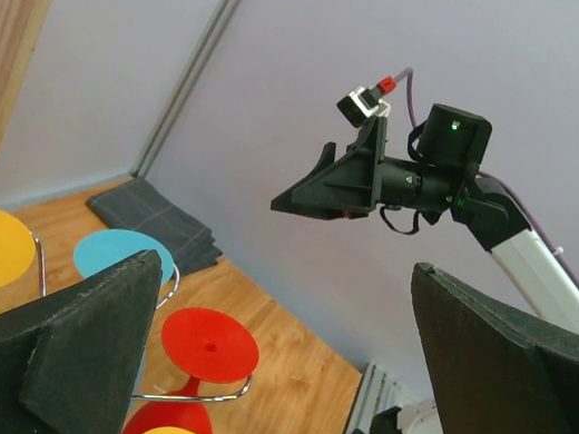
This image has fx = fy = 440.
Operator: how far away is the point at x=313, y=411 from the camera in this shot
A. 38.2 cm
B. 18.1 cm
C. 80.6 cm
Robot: C
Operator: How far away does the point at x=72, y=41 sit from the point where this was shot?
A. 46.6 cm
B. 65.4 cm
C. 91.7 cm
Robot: B
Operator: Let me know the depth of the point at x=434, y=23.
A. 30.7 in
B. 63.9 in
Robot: A
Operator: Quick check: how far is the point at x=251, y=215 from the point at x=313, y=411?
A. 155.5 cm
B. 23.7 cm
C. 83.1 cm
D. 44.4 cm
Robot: D
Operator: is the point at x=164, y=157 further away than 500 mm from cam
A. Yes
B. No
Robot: A
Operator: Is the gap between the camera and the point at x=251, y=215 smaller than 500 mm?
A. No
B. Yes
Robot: A
